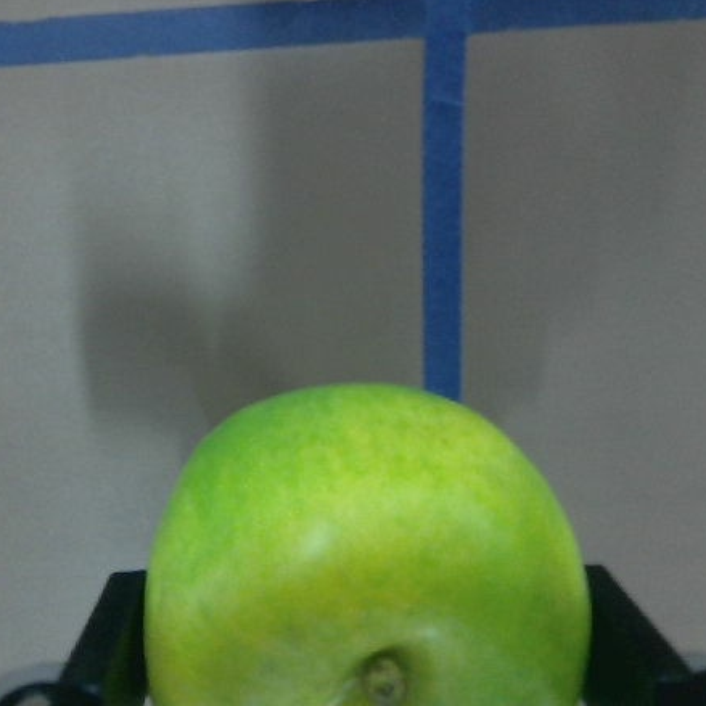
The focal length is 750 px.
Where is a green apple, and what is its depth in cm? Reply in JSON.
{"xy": [361, 549], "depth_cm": 12.2}
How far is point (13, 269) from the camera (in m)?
0.184
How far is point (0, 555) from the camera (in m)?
0.203
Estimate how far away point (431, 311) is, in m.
0.191
